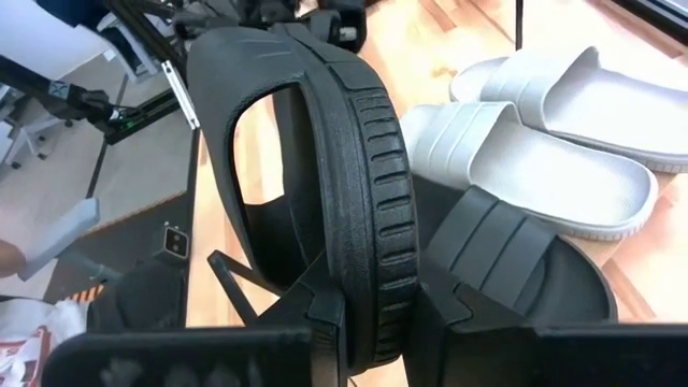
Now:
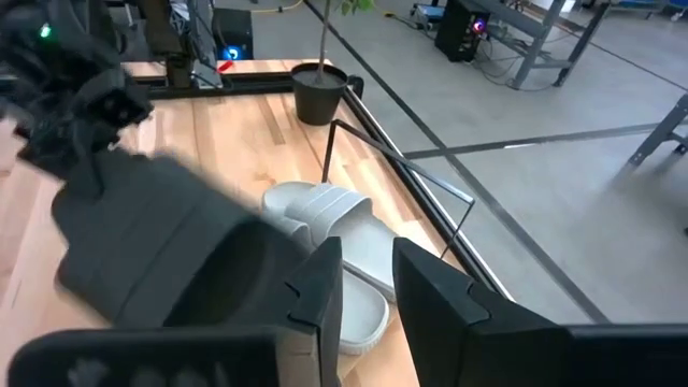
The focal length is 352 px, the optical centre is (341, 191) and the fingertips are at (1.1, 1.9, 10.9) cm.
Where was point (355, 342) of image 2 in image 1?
[610, 225]
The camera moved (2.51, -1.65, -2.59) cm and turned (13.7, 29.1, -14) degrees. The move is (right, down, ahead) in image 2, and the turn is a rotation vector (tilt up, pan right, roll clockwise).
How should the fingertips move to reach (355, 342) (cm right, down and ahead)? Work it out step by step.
Match in image 1: (610, 225)
Lens distortion: small, but there's too little parallax to triangulate reliably
Estimated depth ≈ 34.4 cm
Right of the camera = (x − centre x) × depth ÷ focal length = (355 − 341) × 34.4 ÷ 352 = 1.4 cm
Down from the camera = (y − centre y) × depth ÷ focal length = (342 − 191) × 34.4 ÷ 352 = 14.8 cm
Offset = (right, down, depth) − fingertips = (1.4, 14.8, 34.4) − (1.1, 1.9, 10.9) = (0.3, 12.9, 23.5) cm
If I closed now, would that point be between the fingertips? no
